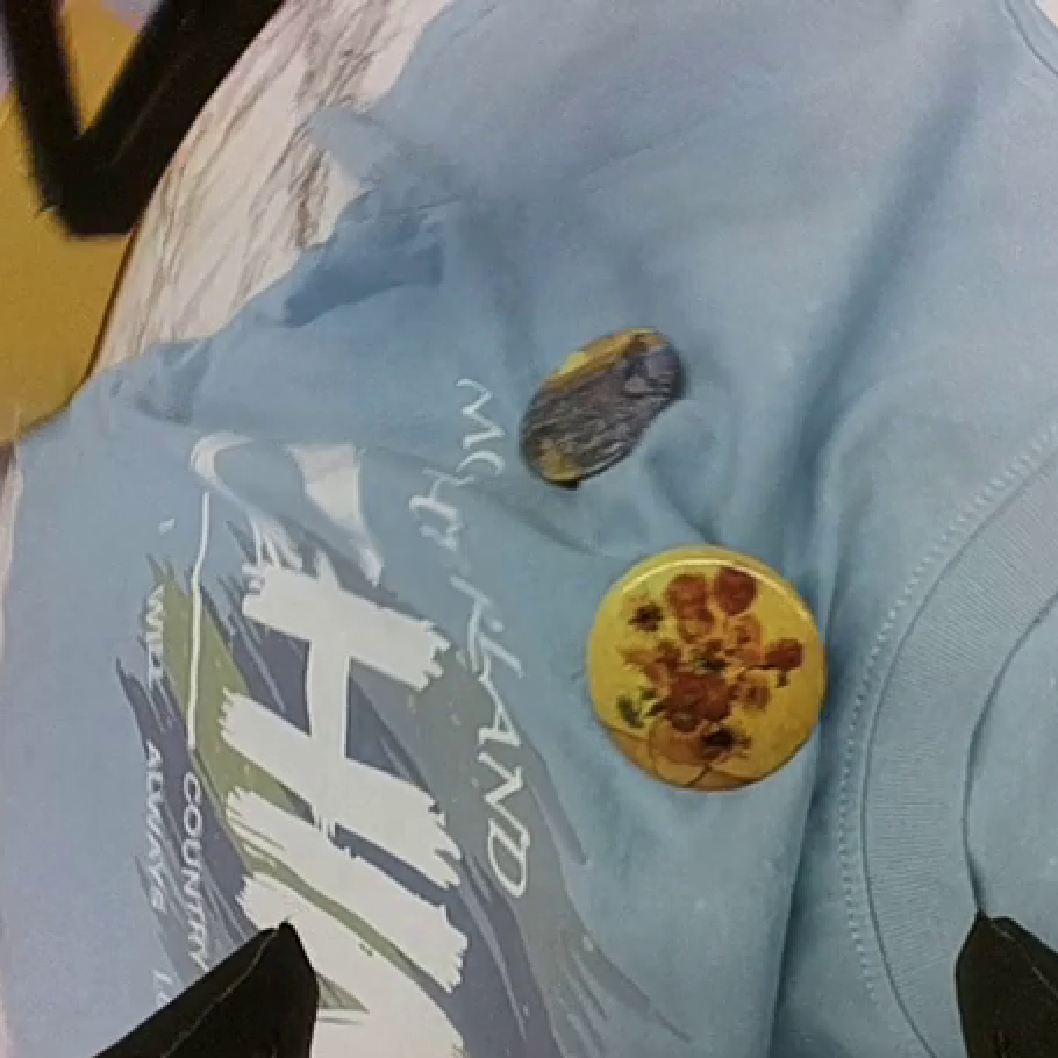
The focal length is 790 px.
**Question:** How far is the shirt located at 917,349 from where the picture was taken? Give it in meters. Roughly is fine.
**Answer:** 0.15m

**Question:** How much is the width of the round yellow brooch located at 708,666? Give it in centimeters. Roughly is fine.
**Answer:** 4cm

